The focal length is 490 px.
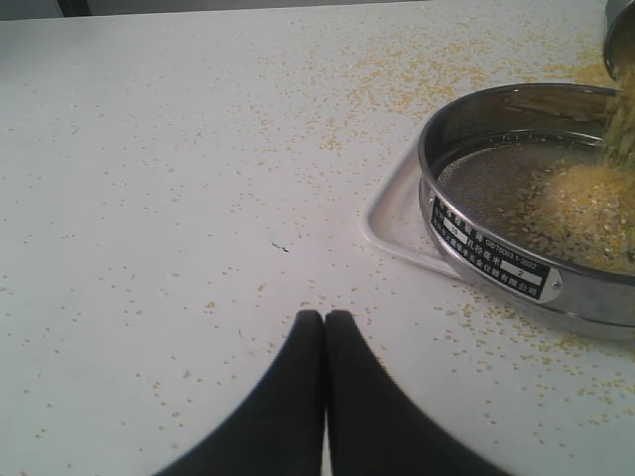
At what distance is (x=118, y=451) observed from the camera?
23.3cm

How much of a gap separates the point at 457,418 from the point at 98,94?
1.469ft

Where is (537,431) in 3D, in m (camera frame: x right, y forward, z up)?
(0.104, 0.232, -0.101)

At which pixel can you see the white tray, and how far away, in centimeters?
(389,223), 33.9 centimeters

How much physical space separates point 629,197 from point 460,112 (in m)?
0.127

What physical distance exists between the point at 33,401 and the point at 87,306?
0.061 m

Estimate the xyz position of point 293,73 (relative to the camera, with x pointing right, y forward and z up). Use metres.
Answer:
(-0.024, 0.512, 0.149)

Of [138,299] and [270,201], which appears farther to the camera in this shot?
[270,201]

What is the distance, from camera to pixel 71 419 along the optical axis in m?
0.245

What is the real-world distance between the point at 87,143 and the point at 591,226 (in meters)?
0.402

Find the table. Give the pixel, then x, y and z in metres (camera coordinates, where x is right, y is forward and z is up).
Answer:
(150, 198), at (-0.126, 0.373, 0.013)

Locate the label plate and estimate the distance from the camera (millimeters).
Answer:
[496,251], 256 millimeters

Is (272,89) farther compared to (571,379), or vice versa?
(272,89)

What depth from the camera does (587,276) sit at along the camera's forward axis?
0.227 m

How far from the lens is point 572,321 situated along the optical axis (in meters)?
0.252

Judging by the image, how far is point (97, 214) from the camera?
362mm

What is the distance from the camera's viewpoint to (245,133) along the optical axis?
1.426 ft

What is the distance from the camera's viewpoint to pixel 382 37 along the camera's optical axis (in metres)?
0.564

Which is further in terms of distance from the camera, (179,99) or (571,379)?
(179,99)

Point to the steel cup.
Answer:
(624, 30)

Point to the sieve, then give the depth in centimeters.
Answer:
(595,302), 23.6 centimeters

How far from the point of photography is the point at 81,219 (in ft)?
1.175
